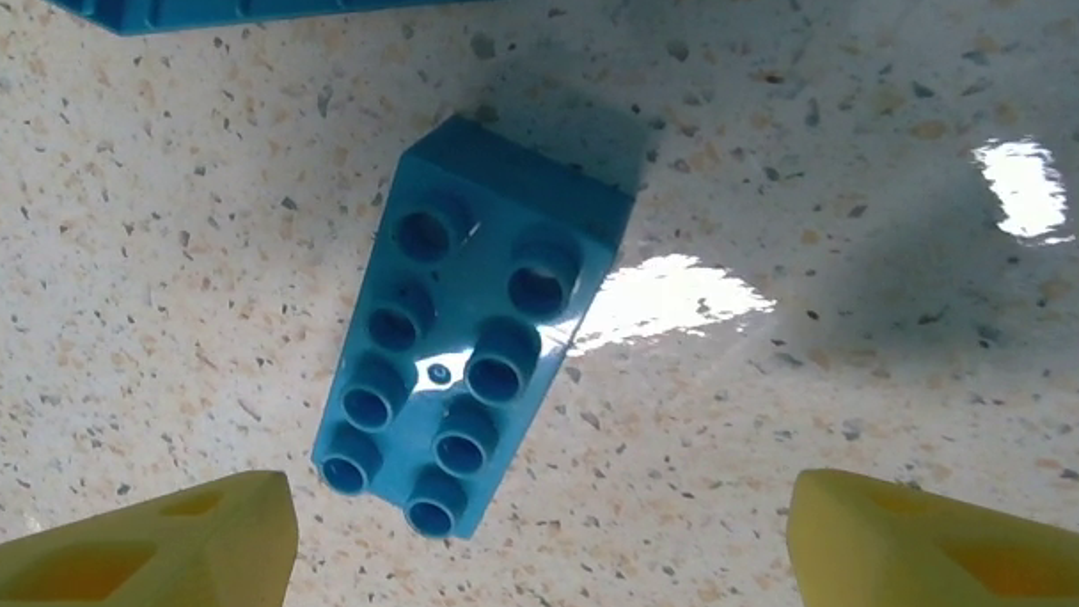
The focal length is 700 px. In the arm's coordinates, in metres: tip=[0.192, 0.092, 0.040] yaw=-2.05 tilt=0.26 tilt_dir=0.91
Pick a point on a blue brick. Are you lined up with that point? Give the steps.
Blue brick: at (465, 329)
Going straight down, the gripper lands at: (585, 370)
Offset right in the picture ≈ -0.015 m
Offset up in the picture ≈ 0.017 m
Picture right, in the arm's axes = (cos(yaw), sin(yaw)) = (cos(-2.05), sin(-2.05)) = (-0.461, -0.887)
Picture up, in the arm's axes = (-sin(yaw), cos(yaw)) = (0.887, -0.461)
Move = offset right × picture right + offset up × picture up = -0.015 × (-0.461, -0.887) + 0.017 × (0.887, -0.461) = (0.022, 0.005) m
New position = tip + move = (0.192, 0.092) + (0.022, 0.005) = (0.214, 0.097) m
Length of the move = √(0.022² + 0.005²) = 0.023 m
Lined up (within 0.02 m)? 0.023 ≥ 0.02, so no
